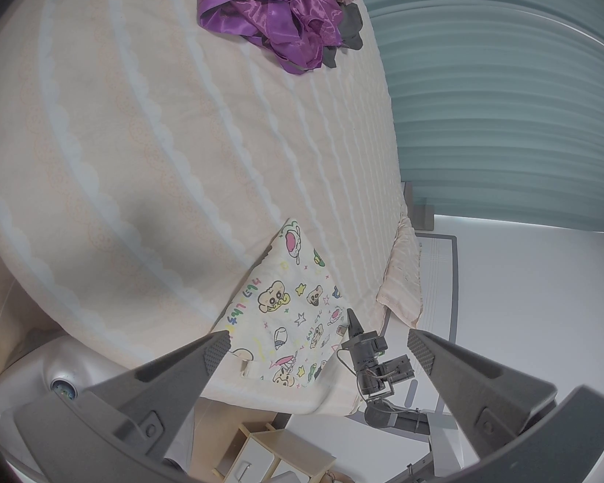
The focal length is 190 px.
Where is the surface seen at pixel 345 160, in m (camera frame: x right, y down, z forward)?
(0.106, -0.201, 0.441)

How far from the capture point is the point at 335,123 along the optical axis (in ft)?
1.271

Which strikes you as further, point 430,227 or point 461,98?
point 430,227

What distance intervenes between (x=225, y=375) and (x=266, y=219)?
218mm

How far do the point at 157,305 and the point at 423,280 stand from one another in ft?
4.743

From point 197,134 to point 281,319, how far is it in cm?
24.5

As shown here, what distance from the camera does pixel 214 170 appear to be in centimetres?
18.9

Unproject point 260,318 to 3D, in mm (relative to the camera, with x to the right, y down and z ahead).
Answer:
(-51, 93, 221)

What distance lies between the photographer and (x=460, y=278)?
1.067 m

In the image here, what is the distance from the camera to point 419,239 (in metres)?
1.449

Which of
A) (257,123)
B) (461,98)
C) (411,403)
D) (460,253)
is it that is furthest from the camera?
(460,253)

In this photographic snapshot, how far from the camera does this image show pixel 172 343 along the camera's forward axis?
16.1 centimetres

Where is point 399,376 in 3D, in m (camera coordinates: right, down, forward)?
(0.203, 0.292, 0.321)

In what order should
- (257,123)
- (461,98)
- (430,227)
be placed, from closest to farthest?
(257,123)
(461,98)
(430,227)

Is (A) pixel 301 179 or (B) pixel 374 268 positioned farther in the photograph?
(B) pixel 374 268

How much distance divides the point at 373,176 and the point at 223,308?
0.651 m

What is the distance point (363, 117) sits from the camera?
53.4 cm

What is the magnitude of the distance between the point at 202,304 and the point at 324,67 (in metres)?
0.502

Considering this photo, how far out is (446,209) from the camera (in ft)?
4.937

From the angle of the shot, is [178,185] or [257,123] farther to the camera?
[257,123]

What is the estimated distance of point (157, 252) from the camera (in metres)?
0.150

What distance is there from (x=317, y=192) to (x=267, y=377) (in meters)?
0.330

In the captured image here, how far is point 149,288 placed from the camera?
145 mm
